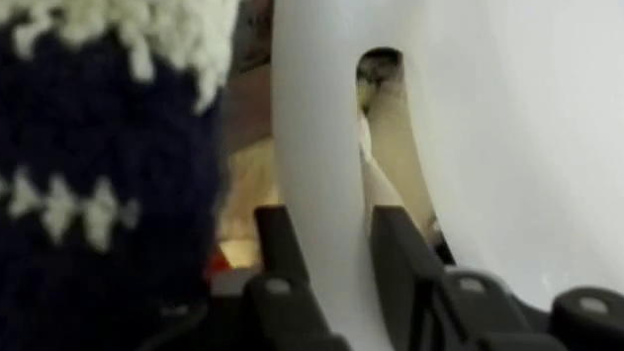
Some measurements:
Question: What's the length of the vector from the surface at x=104, y=240 to the surface at x=302, y=45, in millimetres? Use a full sentence.
Answer: The vector from the surface at x=104, y=240 to the surface at x=302, y=45 has a length of 75mm.

Question: What's the length of the vector from the surface at x=481, y=138 to the surface at x=129, y=217, in millimetres? Use a full sentence.
Answer: The vector from the surface at x=481, y=138 to the surface at x=129, y=217 has a length of 105mm.

Question: What's the length of the vector from the surface at x=21, y=318 to the surface at x=160, y=215, in millimetres? Use a full sentence.
Answer: The vector from the surface at x=21, y=318 to the surface at x=160, y=215 has a length of 34mm.

Question: Work out how far the surface at x=302, y=45 is from the camera's viewpoint. Measure in millimetres. Use a full sentence.
Answer: The depth of the surface at x=302, y=45 is 179mm.

Question: Report the depth value at the surface at x=129, y=217. Measure in millimetres. Use a full sentence.
Answer: Relative to the camera, the surface at x=129, y=217 sits at a depth of 129mm.

